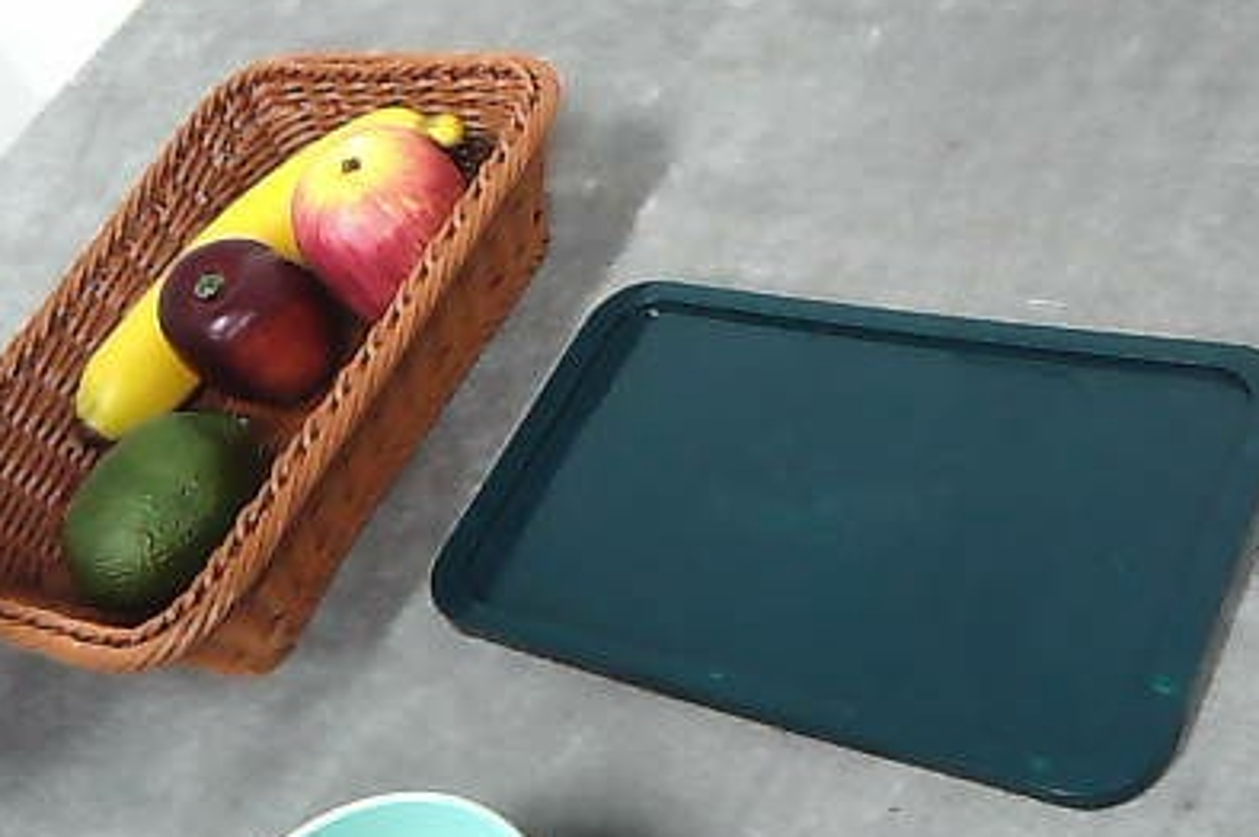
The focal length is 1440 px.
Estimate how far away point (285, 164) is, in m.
0.612
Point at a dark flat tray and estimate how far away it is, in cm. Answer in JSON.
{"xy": [886, 528], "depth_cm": 46.6}
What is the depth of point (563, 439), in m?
0.539
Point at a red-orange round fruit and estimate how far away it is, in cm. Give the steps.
Pixel: (375, 209)
Edges: (319, 275), (424, 131)
Apparent size = sqrt((424 - 319)^2 + (275 - 131)^2) = 178 px
Actual size ≈ 6.9 cm
Distance from the camera = focal length * actual size / apparent size = 1440 * 6.9 / 178 = 55.8 cm
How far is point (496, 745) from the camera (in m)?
0.475
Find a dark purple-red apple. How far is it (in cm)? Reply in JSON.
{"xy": [254, 317], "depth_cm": 54.6}
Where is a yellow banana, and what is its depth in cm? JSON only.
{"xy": [135, 368], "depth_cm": 57.0}
